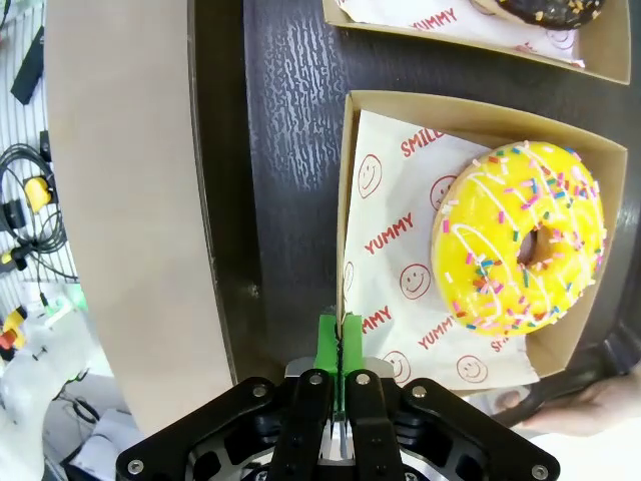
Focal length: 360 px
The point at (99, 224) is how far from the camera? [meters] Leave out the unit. 0.429
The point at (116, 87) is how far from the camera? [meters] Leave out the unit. 0.365
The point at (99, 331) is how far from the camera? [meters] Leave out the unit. 0.492
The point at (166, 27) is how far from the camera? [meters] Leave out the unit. 0.339
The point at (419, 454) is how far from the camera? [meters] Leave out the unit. 0.099
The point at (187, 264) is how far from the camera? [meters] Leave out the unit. 0.441
